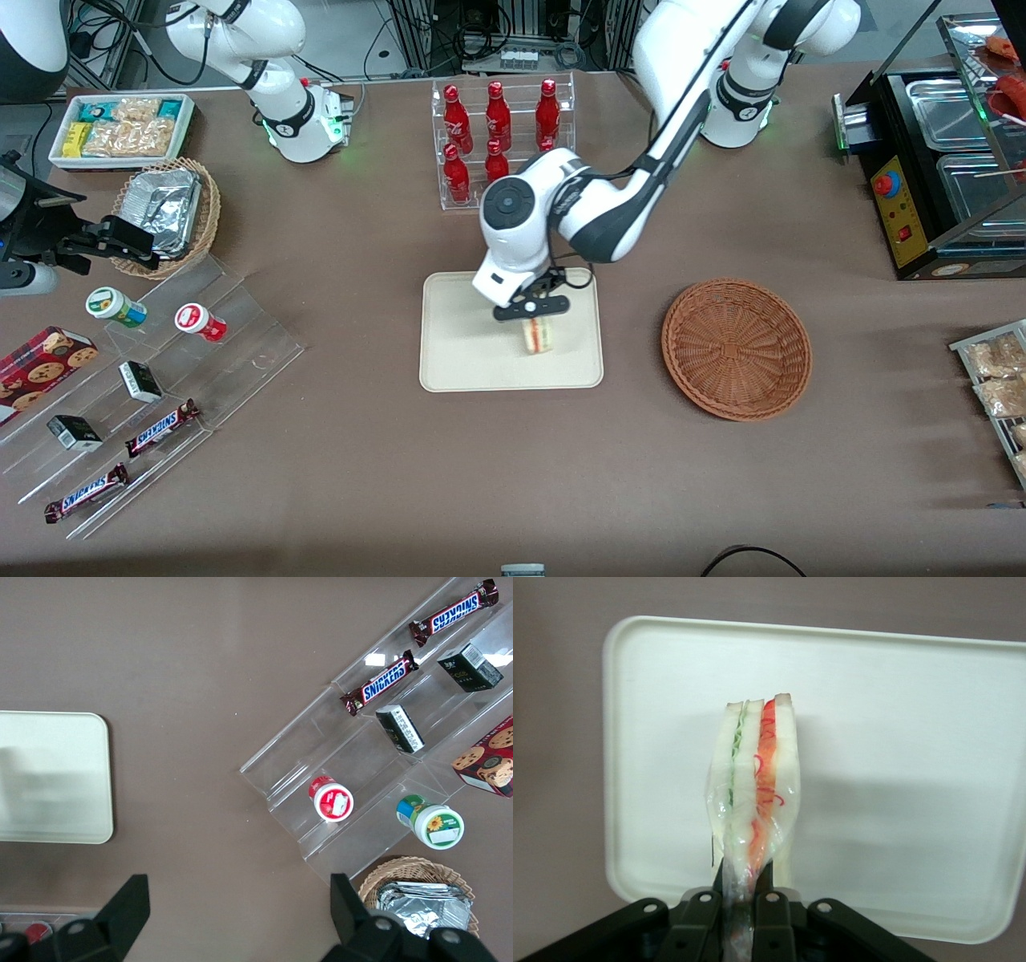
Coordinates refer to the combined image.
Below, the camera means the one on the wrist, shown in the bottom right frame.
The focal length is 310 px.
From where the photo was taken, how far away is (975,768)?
269mm

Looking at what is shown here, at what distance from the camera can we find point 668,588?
0.26 m

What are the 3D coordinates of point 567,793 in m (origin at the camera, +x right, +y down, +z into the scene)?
(-0.201, 0.020, 0.304)

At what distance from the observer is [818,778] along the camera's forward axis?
0.28m

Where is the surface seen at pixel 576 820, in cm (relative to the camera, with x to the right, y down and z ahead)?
(-19.5, 4.7, 30.8)

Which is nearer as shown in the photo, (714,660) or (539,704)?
(714,660)

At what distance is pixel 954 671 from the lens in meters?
0.26

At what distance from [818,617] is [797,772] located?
6.53 inches

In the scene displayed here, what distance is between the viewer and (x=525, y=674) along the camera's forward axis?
287mm

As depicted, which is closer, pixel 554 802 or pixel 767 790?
pixel 767 790

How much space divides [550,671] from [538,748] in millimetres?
75

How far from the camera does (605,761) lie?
0.964 feet

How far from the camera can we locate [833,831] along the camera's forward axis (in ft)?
0.95

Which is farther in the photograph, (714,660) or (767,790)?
(714,660)

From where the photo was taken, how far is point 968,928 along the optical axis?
0.30 m

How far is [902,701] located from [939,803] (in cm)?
9.8

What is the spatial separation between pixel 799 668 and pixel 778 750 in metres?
0.13
